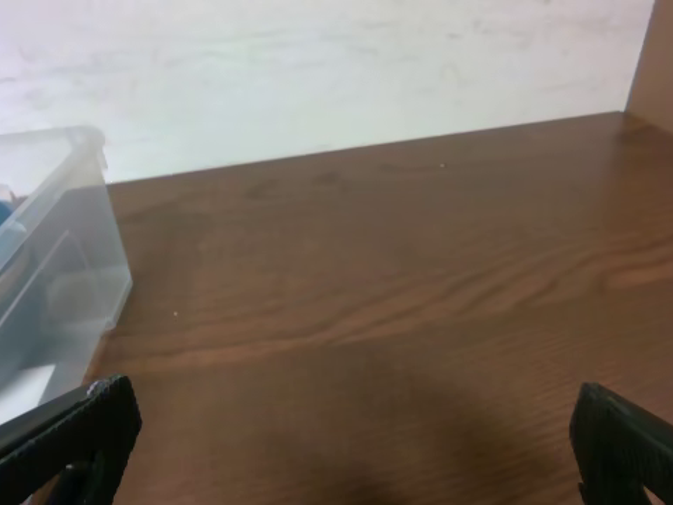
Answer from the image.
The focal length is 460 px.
Compared with the point at x=173, y=272, is the scale farther from the camera? Answer: No scale visible
Give the pixel coordinates of the container. Answer: x=45, y=282
